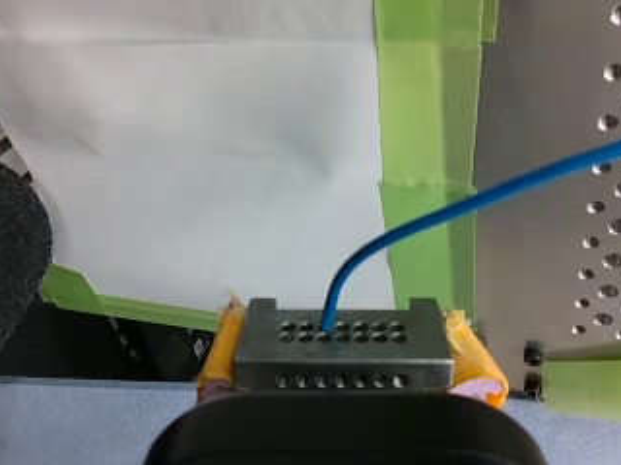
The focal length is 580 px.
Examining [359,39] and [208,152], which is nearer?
[359,39]

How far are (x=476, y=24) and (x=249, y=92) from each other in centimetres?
10.6

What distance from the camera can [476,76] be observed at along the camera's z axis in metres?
0.220

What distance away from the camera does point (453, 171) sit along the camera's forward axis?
253mm

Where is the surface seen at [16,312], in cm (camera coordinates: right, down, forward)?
(-17.9, 4.9, 36.3)

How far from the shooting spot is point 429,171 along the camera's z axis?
0.257 meters

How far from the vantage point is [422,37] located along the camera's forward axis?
217 mm

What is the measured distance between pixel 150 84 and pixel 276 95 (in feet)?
0.236

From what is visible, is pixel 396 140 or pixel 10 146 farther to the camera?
pixel 10 146

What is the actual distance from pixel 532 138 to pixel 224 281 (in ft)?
0.715

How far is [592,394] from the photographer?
1.017ft

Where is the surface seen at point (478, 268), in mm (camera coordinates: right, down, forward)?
(84, 18, 289)

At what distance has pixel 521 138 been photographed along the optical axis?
23.1cm

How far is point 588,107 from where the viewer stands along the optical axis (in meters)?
0.213

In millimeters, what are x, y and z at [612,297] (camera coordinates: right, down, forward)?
(142, 31, 271)

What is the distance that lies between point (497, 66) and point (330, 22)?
65mm

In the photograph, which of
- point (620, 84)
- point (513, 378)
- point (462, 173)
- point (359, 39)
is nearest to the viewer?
point (620, 84)

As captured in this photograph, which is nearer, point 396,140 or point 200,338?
point 396,140

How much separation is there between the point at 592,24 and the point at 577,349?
0.178 metres

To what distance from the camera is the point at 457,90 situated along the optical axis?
226 millimetres

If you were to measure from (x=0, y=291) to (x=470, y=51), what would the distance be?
0.305m

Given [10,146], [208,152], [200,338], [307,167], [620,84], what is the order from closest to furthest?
[620,84], [307,167], [208,152], [10,146], [200,338]

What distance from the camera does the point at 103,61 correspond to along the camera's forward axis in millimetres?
298
